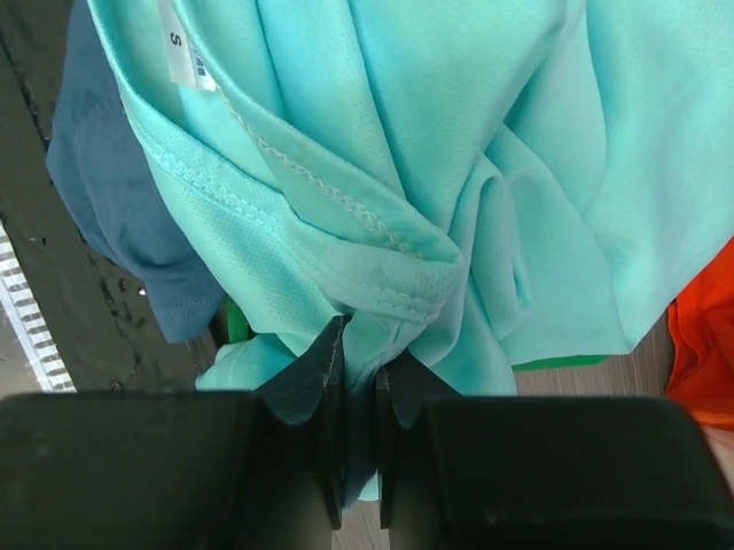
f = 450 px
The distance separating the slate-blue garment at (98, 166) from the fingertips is 12.7 centimeters.
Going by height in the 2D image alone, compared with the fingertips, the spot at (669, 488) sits lower.
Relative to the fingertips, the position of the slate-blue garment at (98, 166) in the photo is higher.
